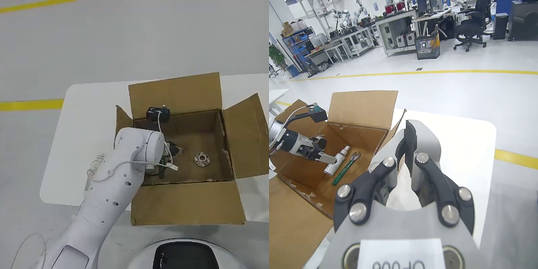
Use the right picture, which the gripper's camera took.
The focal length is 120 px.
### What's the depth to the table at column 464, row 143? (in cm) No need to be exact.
Maybe 43 cm.

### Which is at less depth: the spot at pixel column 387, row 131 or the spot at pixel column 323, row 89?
The spot at pixel column 387, row 131 is the nearer one.

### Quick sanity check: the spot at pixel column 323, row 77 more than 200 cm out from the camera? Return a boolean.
true

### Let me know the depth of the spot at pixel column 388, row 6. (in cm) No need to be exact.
276 cm, roughly.

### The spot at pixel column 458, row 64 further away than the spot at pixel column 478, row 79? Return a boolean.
true

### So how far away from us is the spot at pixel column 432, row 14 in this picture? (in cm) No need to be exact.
239 cm from the camera.

